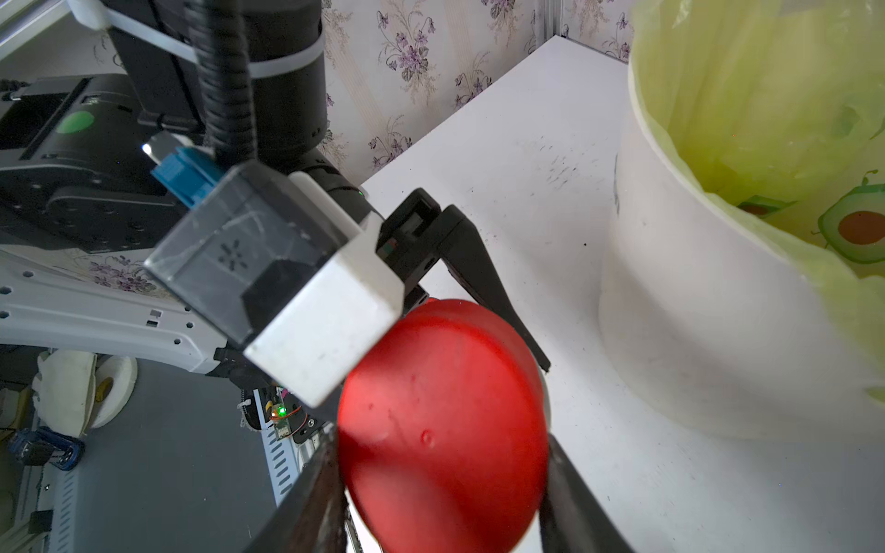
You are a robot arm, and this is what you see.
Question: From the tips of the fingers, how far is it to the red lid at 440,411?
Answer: About 1.1 inches.

